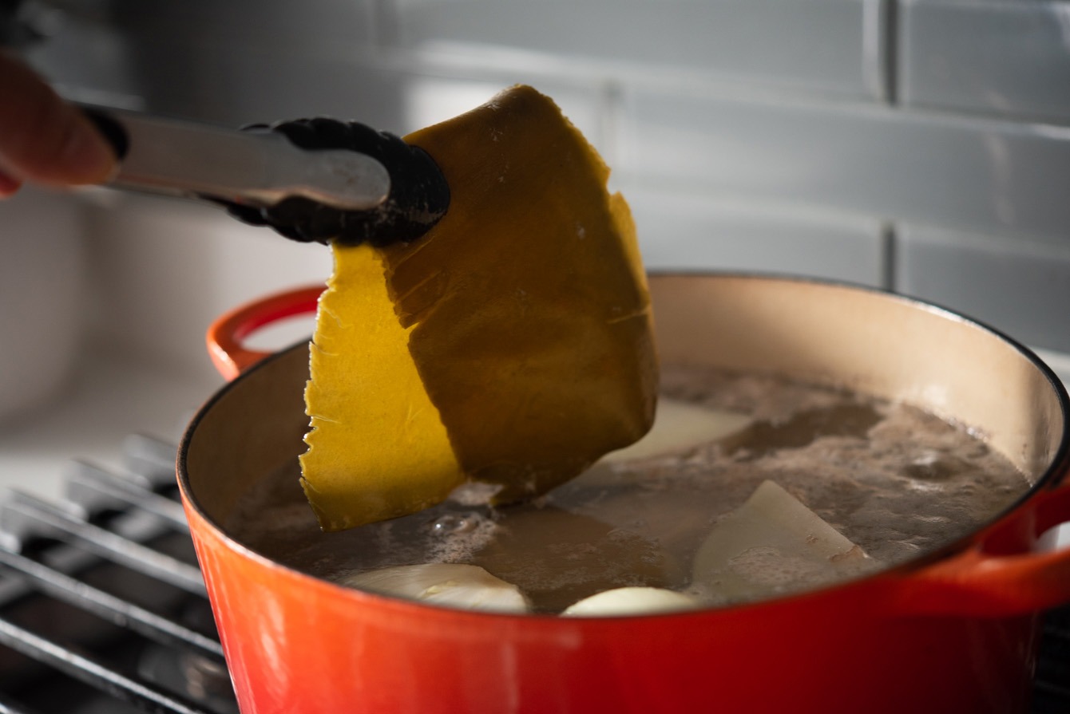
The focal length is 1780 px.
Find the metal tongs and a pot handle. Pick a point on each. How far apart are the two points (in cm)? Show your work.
Metal tongs: pixel (285, 175), depth ~ 48.9 cm
Pot handle: pixel (251, 321), depth ~ 66.1 cm
Offset in the image plane ~ 5.2 cm
Depth offset = 66.1 - 48.9 = 17.2 cm
Total distance = sqrt(offset in the image plane**2 + depth offset**2) = sqrt(5.2**2 + 17.2**2) = 18.0 cm
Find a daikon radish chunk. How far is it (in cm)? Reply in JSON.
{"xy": [444, 587], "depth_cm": 52.3}
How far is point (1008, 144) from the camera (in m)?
0.691
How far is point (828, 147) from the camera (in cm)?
73.9
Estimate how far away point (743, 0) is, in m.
0.733
